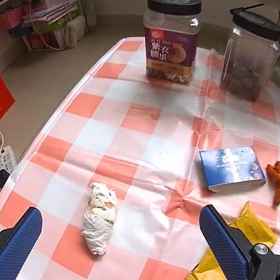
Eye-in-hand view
**Planning a pinch grasp on the crumpled white tissue wad at pixel (x=99, y=217): how wide is it?**
0.038 meters

